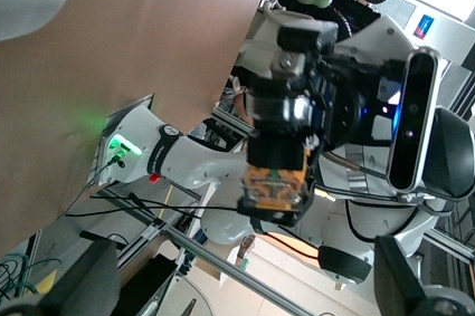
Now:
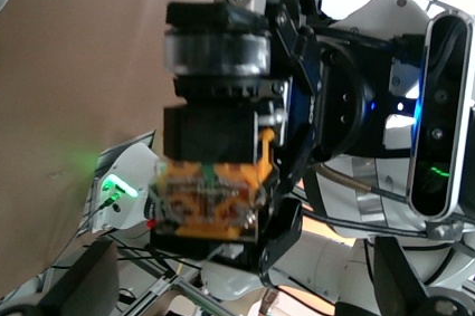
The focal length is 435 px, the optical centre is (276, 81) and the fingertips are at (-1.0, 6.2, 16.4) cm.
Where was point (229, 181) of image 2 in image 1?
[286, 179]
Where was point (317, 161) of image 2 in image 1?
[326, 151]
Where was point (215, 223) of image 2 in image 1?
[277, 201]
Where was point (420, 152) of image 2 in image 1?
[397, 146]
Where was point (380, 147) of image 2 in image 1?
[369, 138]
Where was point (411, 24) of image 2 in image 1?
[396, 49]
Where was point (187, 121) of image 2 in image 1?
[266, 147]
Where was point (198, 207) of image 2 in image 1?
[268, 192]
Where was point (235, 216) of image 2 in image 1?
[289, 197]
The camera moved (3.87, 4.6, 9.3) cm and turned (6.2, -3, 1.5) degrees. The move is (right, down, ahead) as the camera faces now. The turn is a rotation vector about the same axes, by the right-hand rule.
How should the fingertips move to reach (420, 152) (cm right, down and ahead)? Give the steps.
In image 1: (397, 146)
Lens distortion: small
Without the rotation = (397, 146) rotated by (-6.2, 3, -1.5) degrees = (427, 193)
Parallax in y = 193 - 152 = 41 px
Pixels from centre = 193 - 81 = 112 px
Depth = (focal length * move down - pixels from centre * move ahead) / parallax = (435 * 4.6 - 112 * 9.3) / 41 = (2001 - 1041.6) / 41 = 959.4 / 41 = 23.4 cm
Right of the camera = (x - centre x) * depth / focal length = (420 - 276) * 23.4 / 435 = 7.7 cm
Down from the camera = (y - centre y) * depth / focal length = (152 - 81) * 23.4 / 435 = 3.8 cm
From the fingertips = (right, down, depth) - fingertips = (7.7, 3.8, 23.4) - (-1.0, 6.2, 16.4) = (8.7, -2.4, 7.0) cm
If I closed now, would that point be between the fingertips? no
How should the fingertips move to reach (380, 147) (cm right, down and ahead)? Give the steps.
In image 1: (369, 138)
Lens distortion: small
Without the rotation = (369, 138) rotated by (-6.2, 3, -1.5) degrees = (397, 185)
Parallax in y = 185 - 147 = 38 px
Pixels from centre = 185 - 81 = 104 px
Depth = (focal length * move down - pixels from centre * move ahead) / parallax = (435 * 4.6 - 104 * 9.3) / 38 = (2001 - 967.2) / 38 = 1033.8 / 38 = 27.2 cm
Right of the camera = (x - centre x) * depth / focal length = (380 - 276) * 27.2 / 435 = 6.5 cm
Down from the camera = (y - centre y) * depth / focal length = (147 - 81) * 27.2 / 435 = 4.1 cm
From the fingertips = (right, down, depth) - fingertips = (6.5, 4.1, 27.2) - (-1.0, 6.2, 16.4) = (7.5, -2.1, 10.8) cm
If I closed now, would that point be between the fingertips? no
